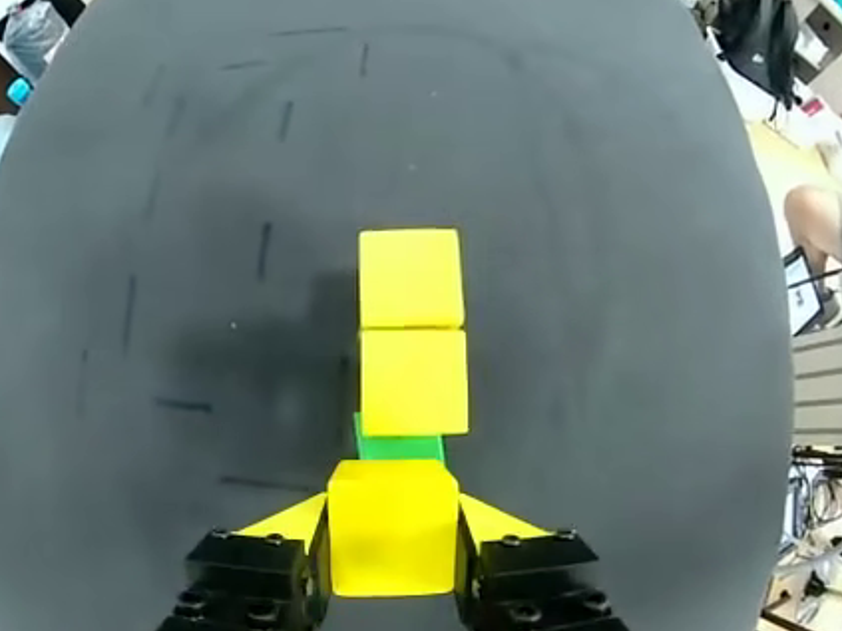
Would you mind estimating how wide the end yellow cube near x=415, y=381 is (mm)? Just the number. 30
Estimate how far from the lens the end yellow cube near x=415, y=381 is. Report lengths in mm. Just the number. 118
